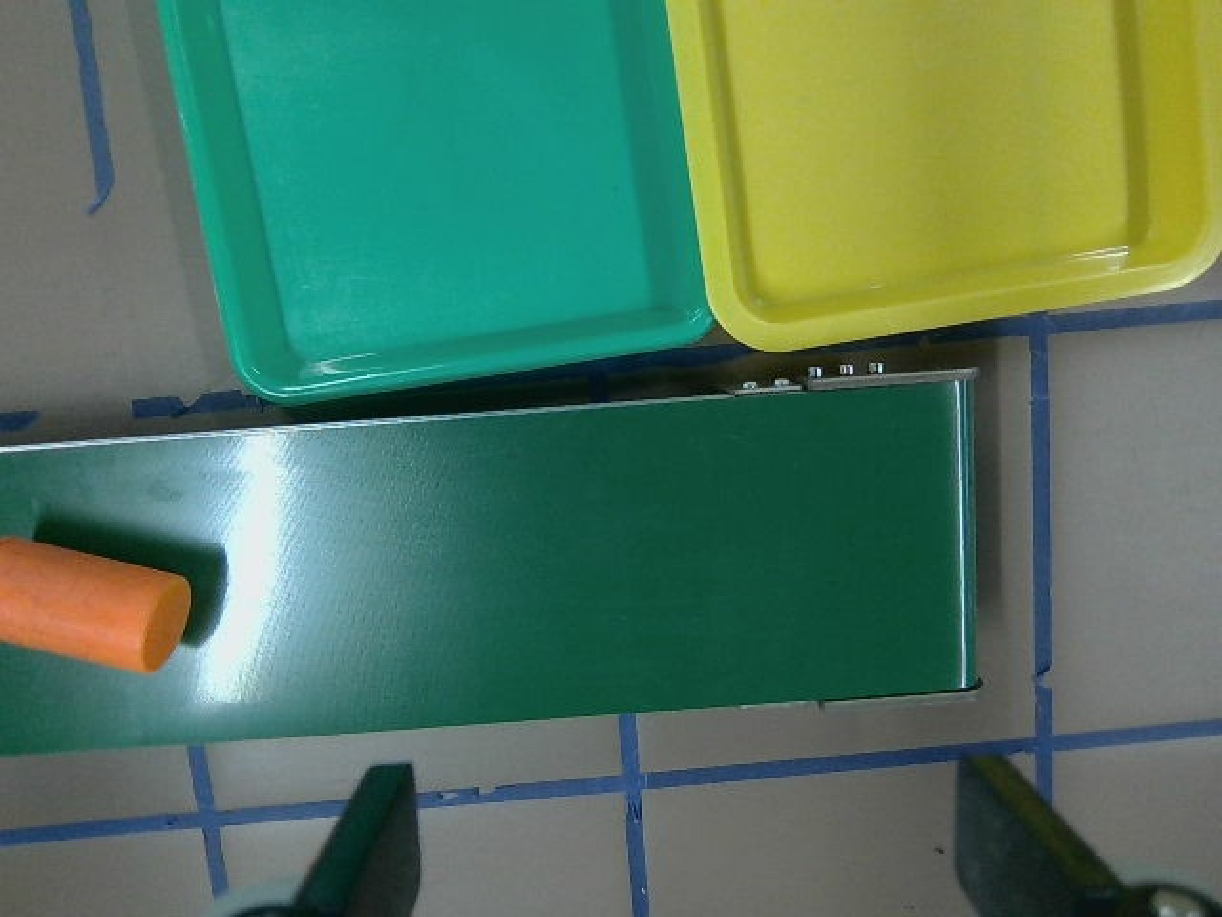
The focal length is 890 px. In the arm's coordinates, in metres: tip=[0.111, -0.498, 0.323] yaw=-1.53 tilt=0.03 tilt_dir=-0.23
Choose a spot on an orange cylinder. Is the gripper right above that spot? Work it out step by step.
Orange cylinder: pixel (69, 602)
Where the gripper would land: (638, 536)
Error right in the image ≈ -0.256 m
Error up in the image ≈ -0.021 m
Image right, in the arm's axes = (cos(yaw), sin(yaw)) = (cos(-1.53), sin(-1.53)) = (0.041, -0.999)
Image up, in the arm's axes = (-sin(yaw), cos(yaw)) = (0.999, 0.041)
Move = error right · image right + error up · image up = -0.256 · (0.041, -0.999) + (-0.021) · (0.999, 0.041) = (-0.031, 0.255) m
Goal = tip + move = (0.111, -0.498) + (-0.031, 0.255) = (0.080, -0.243) m
Length of the move = √((-0.031)² + 0.255²) = 0.257 m
Lined up (within 0.02 m)? 0.257 ≥ 0.02, so no
